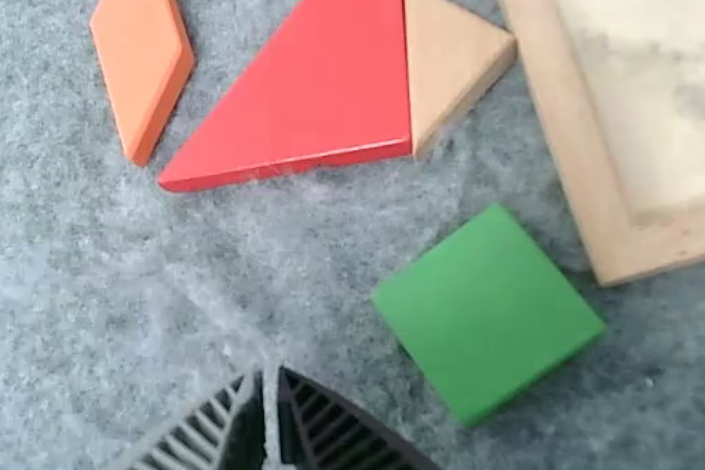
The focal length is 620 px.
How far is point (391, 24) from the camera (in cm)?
14.7
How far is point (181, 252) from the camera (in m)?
0.165
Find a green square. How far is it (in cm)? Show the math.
Pixel: (489, 310)
Opposite edges: (414, 362), (554, 263)
Apparent span = sqrt((554 - 414)^2 + (362 - 263)^2) = 171 px
True span: about 3.4 cm
Depth = focal length * true span / apparent span = 620 * 3.4 / 171 = 12.3 cm
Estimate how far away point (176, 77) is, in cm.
16.7
